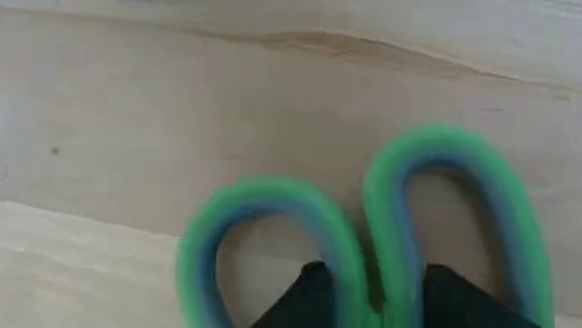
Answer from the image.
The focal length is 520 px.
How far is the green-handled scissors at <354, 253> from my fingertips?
0.8 cm
